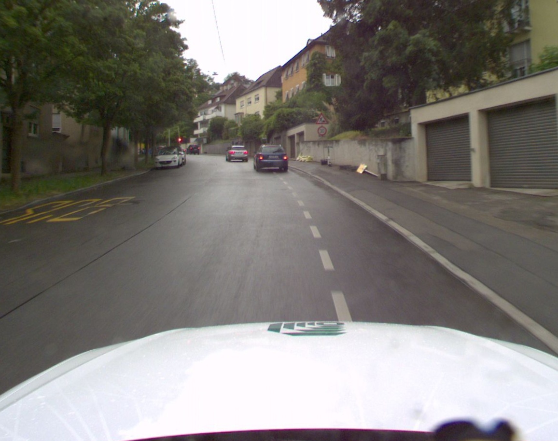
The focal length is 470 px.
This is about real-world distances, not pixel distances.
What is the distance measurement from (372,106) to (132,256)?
19.0m

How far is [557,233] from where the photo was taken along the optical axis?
23.1 ft

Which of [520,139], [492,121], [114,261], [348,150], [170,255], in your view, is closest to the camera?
[114,261]

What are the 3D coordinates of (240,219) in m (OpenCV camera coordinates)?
(-0.76, -0.05, 9.70)

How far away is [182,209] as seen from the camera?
436 inches

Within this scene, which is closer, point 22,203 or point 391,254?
point 391,254

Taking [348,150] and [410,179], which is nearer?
[410,179]

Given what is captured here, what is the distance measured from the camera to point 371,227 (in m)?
8.61

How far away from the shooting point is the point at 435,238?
7377mm

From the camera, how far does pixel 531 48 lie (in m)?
25.2

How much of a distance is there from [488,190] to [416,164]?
181 inches

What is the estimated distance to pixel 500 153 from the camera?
13009mm

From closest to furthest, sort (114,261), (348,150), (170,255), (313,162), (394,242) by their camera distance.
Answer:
(114,261) → (170,255) → (394,242) → (348,150) → (313,162)

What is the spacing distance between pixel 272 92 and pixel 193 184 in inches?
2471

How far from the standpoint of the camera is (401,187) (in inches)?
583

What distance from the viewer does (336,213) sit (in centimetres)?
1047

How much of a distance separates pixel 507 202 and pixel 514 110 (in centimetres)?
363

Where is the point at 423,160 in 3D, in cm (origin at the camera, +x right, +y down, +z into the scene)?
(528, -215, 1665)

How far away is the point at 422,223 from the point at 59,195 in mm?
12503

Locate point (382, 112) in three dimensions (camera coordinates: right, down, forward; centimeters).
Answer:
(503, -513, 2178)

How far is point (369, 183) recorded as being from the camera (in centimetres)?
1645

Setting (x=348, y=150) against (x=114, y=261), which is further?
(x=348, y=150)

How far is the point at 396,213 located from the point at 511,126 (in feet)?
17.5
